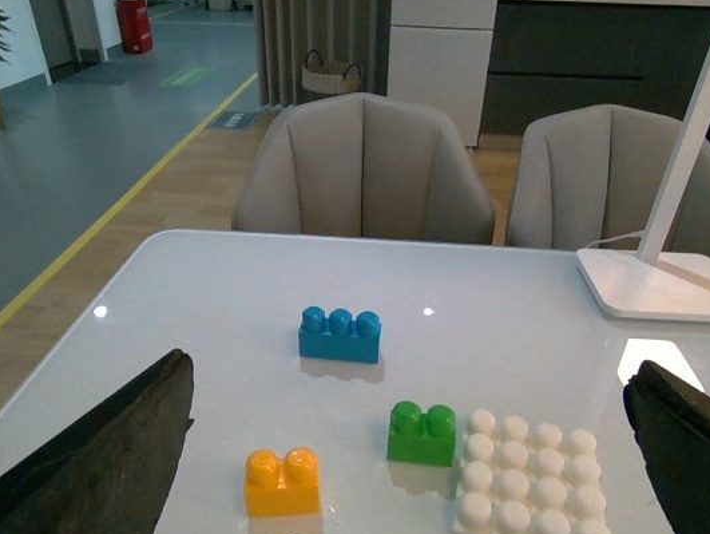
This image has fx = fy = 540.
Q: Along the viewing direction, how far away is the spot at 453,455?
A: about 496 millimetres
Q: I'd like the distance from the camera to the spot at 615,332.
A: about 702 millimetres
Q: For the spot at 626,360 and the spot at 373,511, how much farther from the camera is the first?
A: about 186 millimetres
